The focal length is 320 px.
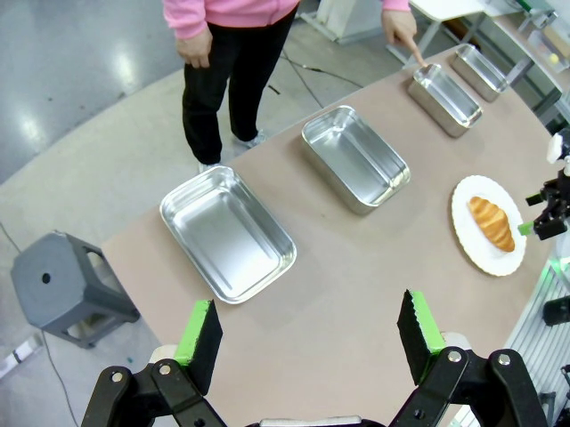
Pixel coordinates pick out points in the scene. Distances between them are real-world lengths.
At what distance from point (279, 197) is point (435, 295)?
1.057ft

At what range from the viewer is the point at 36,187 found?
52.75 inches

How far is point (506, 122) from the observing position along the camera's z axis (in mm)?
749

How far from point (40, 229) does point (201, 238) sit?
52.83 inches

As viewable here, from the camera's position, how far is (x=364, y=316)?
1.580 feet

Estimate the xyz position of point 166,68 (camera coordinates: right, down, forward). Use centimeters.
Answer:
(-71.3, -90.4, 172.6)

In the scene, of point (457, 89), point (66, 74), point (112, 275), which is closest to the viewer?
point (457, 89)

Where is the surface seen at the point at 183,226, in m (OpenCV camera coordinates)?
(-0.155, 0.012, 0.475)

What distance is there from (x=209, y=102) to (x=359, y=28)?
5.287 ft

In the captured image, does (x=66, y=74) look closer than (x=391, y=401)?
No

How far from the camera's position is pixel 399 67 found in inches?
82.47

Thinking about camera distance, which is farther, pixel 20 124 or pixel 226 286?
pixel 20 124

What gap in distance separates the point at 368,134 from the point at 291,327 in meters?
0.358

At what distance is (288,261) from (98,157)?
1453 mm

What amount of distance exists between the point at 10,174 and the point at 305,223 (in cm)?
176.7

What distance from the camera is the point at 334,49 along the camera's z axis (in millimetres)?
2022

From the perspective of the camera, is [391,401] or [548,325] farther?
[548,325]

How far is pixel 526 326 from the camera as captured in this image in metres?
0.687

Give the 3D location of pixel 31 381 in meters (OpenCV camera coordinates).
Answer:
(-1.125, 0.725, 0.977)

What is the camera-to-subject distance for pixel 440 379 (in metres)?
0.084

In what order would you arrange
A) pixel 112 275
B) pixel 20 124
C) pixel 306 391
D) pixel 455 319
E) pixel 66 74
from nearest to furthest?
pixel 306 391 < pixel 455 319 < pixel 112 275 < pixel 20 124 < pixel 66 74

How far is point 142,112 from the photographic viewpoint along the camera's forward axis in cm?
159.3

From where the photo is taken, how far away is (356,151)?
0.580 m
